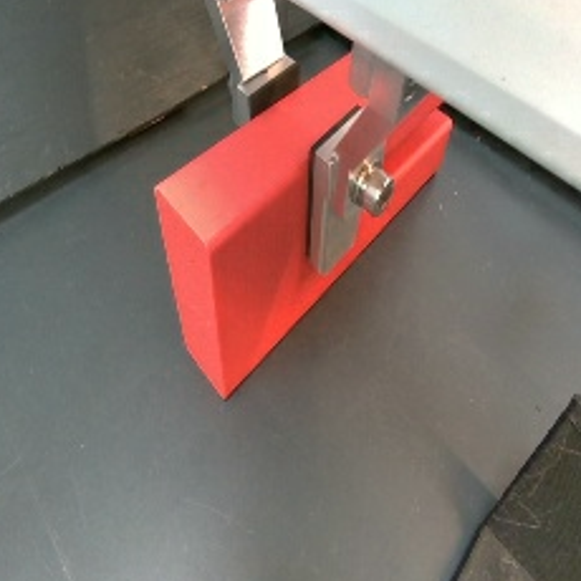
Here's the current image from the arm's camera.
Operator: Is it the case that the surface at (433, 304) is closer to the camera than the surface at (344, 223)? Write 1 for yes and 0 for no.
Robot: 0
Operator: How far is the surface at (344, 223) located from the surface at (405, 188)? No need to be exact.
Robot: around 6 centimetres
Operator: So which is further, the surface at (6, 564) or the surface at (405, 188)?
Robot: the surface at (405, 188)
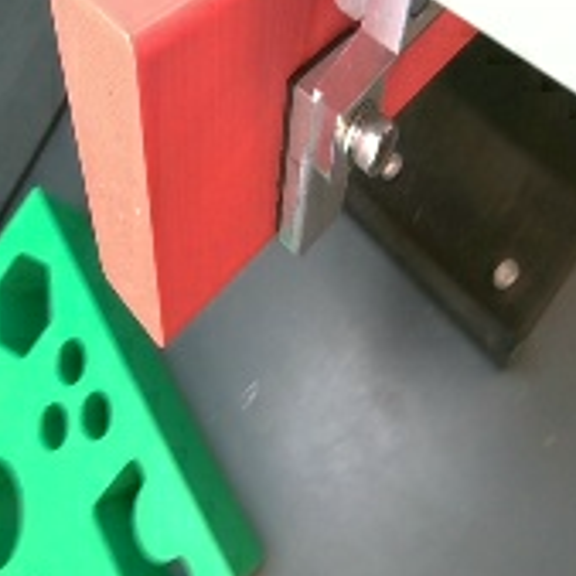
Operator: Is it the case that the surface at (257, 18) is closer to the camera than the surface at (543, 202)? Write 1 for yes and 0 for no.
Robot: 1
Operator: How far is the surface at (335, 509) located from the surface at (257, 18)? No need to be exact.
Robot: around 25 centimetres
Operator: So which is further, the surface at (437, 284) or the surface at (226, 397)?
Robot: the surface at (226, 397)
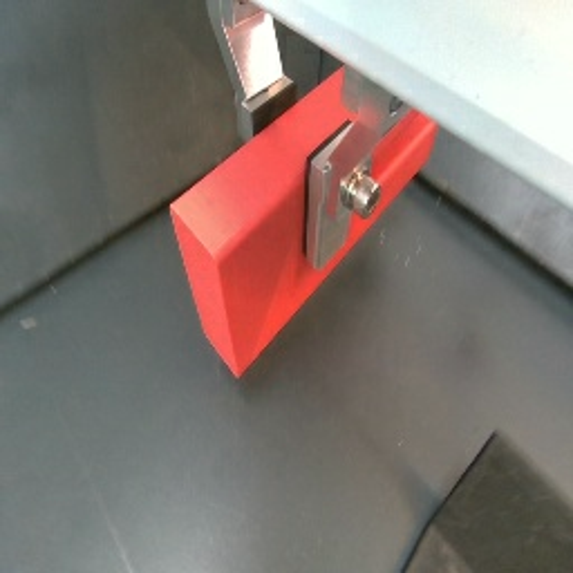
Operator: Is it the case that the surface at (68, 388) is closer to the camera than the surface at (72, 527)? Write 1 for yes and 0 for no.
Robot: 0
Operator: How far is the surface at (310, 473) located from the surface at (157, 186)? No need to be exact.
Robot: around 16 centimetres
Operator: So which is further, the surface at (157, 186) or the surface at (310, 473)?
Robot: the surface at (157, 186)
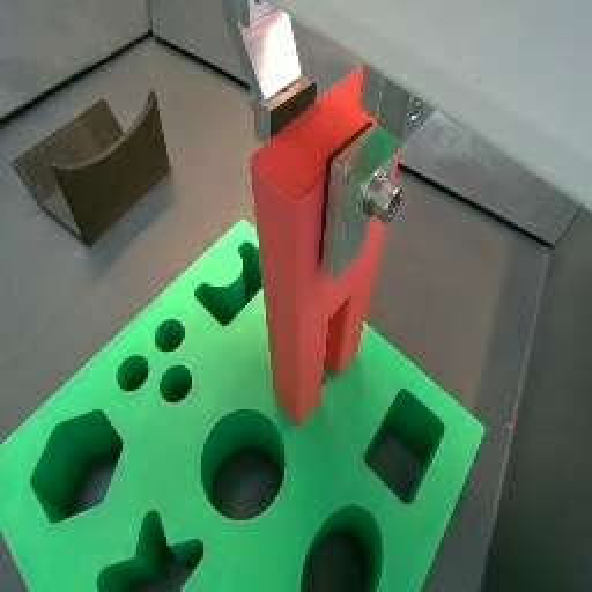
Operator: Is it the case that the surface at (401, 165) is closer to the camera than the surface at (438, 378)? Write 1 for yes and 0 for no.
Robot: 0
Operator: How far is the surface at (95, 452) located from the surface at (137, 241)? No need to be exact.
Robot: around 17 centimetres
Operator: So which is further, the surface at (95, 452) or the surface at (380, 61)?
Robot: the surface at (95, 452)
